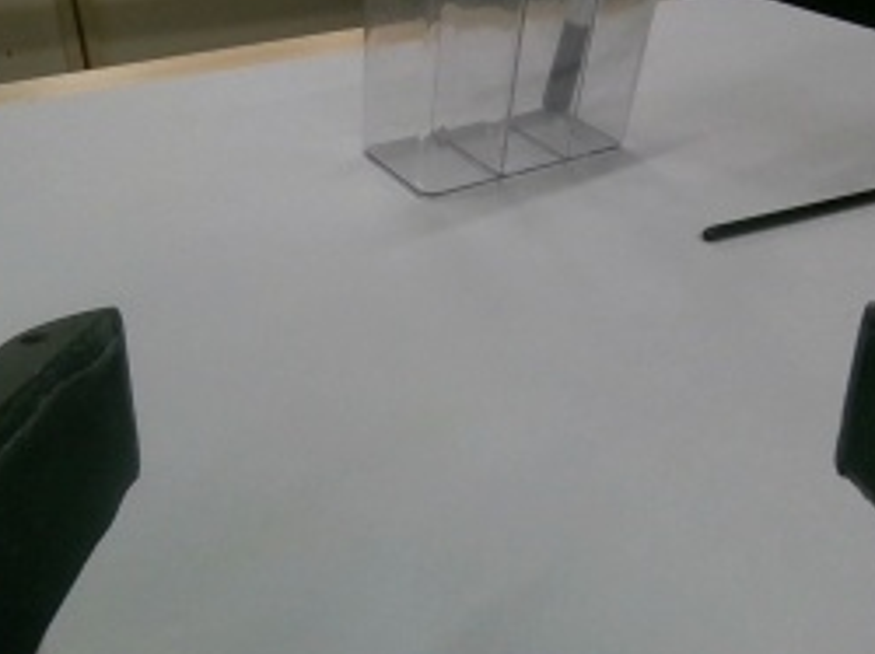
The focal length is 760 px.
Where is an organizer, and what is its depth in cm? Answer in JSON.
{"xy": [509, 40], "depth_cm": 31.2}
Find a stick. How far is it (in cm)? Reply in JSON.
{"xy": [813, 211], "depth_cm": 34.0}
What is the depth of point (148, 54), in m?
1.508
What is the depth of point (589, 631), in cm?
17.3
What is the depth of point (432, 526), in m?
0.195
